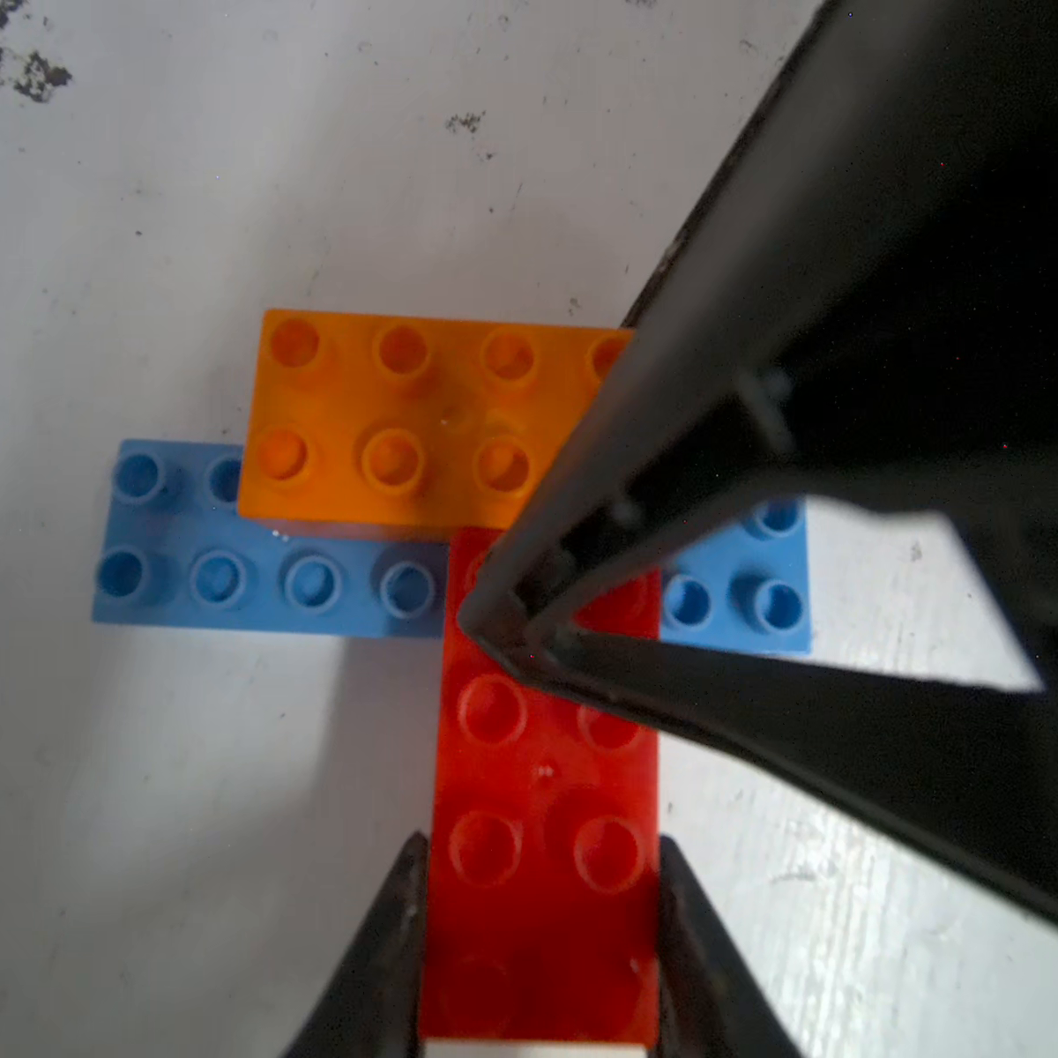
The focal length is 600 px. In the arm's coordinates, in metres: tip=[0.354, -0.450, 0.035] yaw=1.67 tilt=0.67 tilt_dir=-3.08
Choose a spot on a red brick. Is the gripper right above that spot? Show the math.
Red brick: at (548, 759)
Where the gripper would land: (538, 853)
Error right in the image ~ 0.001 m
Error up in the image ~ 0.015 m
Image right, in the arm's axes = (cos(yaw), sin(yaw)) = (cos(1.67), sin(1.67)) = (-0.099, 0.995)
Image up, in the arm's axes = (-sin(yaw), cos(yaw)) = (-0.995, -0.099)
Move = error right * image right + error up * image up = 0.001 * (-0.099, 0.995) + 0.015 * (-0.995, -0.099) = (-0.015, 0.000) m
Goal = tip + move = (0.354, -0.450) + (-0.015, 0.000) = (0.339, -0.450) m
Distance to move = sqrt((-0.015)**2 + 0.000**2) = 0.015 m
Lined up (within 0.02 m)? 0.015 < 0.02, so yes
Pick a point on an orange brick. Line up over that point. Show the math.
Orange brick: at (402, 413)
Where the gripper would land: (538, 853)
Error right in the image ~ -0.021 m
Error up in the image ~ 0.063 m
Image right, in the arm's axes = (cos(yaw), sin(yaw)) = (cos(1.67), sin(1.67)) = (-0.099, 0.995)
Image up, in the arm's axes = (-sin(yaw), cos(yaw)) = (-0.995, -0.099)
Move = error right * image right + error up * image up = -0.021 * (-0.099, 0.995) + 0.063 * (-0.995, -0.099) = (-0.061, -0.027) m
Goal = tip + move = (0.354, -0.450) + (-0.061, -0.027) = (0.293, -0.477) m
Distance to move = sqrt((-0.061)**2 + (-0.027)**2) = 0.067 m
Lined up already (within 0.02 m)? 0.067 >= 0.02, so no
